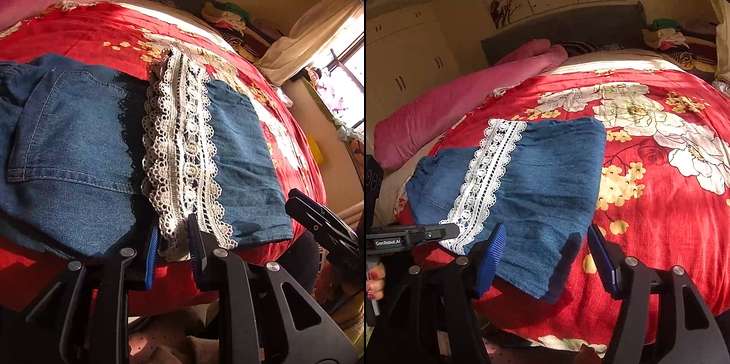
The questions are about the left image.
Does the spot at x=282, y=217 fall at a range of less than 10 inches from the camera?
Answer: Yep
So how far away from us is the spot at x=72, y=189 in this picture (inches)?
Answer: 3.2 inches
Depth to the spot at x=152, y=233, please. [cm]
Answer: 9.5 centimeters
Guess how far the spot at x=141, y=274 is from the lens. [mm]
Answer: 66 millimeters
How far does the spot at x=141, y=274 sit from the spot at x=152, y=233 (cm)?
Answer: 3.1 centimeters
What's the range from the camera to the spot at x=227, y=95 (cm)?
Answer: 20.9 centimeters
